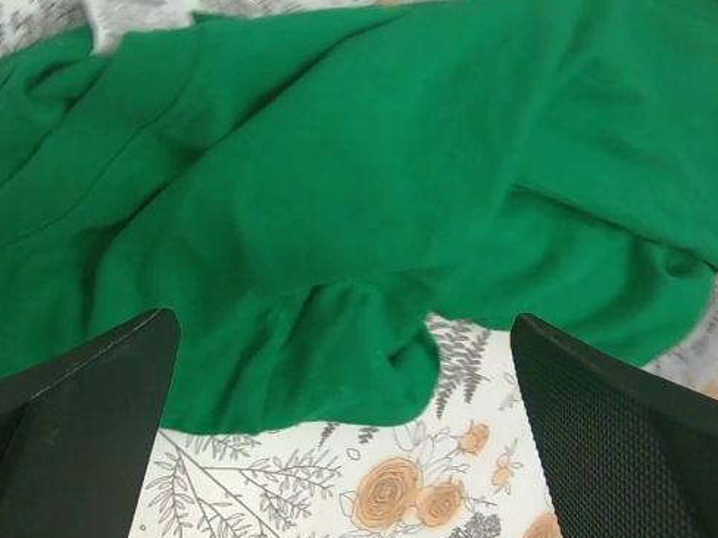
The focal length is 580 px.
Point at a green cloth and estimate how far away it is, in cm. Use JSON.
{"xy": [548, 144], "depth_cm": 24.6}
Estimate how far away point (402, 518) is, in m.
0.294
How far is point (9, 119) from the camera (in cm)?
14.8
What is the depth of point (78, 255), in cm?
17.9
